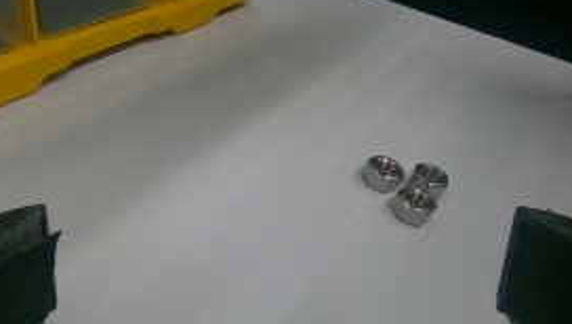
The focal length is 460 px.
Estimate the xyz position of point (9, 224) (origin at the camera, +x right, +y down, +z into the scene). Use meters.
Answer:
(-0.049, 0.011, 0.076)

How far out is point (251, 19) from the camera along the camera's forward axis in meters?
0.444

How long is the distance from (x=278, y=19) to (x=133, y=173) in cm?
27.0

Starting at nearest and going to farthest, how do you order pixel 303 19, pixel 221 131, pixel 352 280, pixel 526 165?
pixel 352 280
pixel 221 131
pixel 526 165
pixel 303 19

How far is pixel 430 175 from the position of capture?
288 millimetres

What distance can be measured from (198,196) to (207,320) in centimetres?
7.5

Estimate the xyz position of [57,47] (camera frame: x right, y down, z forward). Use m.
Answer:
(-0.146, -0.074, 0.282)

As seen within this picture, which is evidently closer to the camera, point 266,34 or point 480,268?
point 480,268

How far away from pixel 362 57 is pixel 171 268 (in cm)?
29.6

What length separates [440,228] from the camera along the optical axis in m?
0.271

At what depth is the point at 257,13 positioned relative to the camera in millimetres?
460

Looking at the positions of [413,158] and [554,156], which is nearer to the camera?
[413,158]

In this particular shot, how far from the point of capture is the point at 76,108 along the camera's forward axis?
276 millimetres

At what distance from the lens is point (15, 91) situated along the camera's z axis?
26.4 cm

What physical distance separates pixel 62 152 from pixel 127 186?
1.75 inches

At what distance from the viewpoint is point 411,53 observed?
465 mm

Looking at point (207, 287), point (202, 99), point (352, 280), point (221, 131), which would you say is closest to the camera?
point (207, 287)

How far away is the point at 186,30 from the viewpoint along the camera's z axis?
1.290ft

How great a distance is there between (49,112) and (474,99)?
33.8cm

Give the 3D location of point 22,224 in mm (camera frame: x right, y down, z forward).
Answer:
(-48, 11, 77)

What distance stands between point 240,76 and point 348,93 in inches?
3.40

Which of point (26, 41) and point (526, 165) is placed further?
point (526, 165)

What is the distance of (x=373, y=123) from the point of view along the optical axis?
34.6cm
